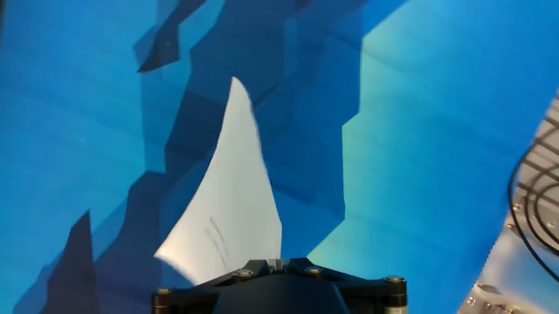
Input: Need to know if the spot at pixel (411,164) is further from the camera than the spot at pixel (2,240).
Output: Yep.
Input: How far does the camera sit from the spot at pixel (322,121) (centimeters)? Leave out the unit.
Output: 55.2
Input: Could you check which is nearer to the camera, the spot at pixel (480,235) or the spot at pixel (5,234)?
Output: spot at pixel (5,234)
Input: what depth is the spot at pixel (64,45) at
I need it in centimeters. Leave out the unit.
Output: 44.7
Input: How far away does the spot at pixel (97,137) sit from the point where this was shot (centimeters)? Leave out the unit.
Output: 47.4
